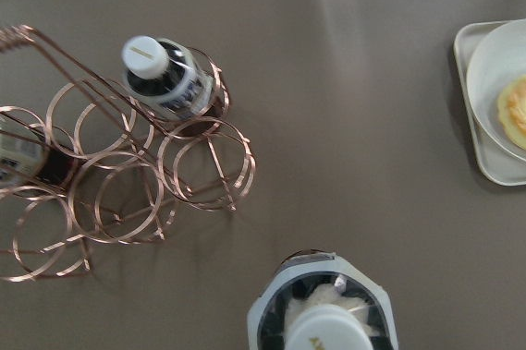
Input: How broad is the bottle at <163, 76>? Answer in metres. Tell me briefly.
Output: 0.058 m, roughly.
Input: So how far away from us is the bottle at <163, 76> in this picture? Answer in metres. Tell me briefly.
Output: Somewhere near 0.347 m.
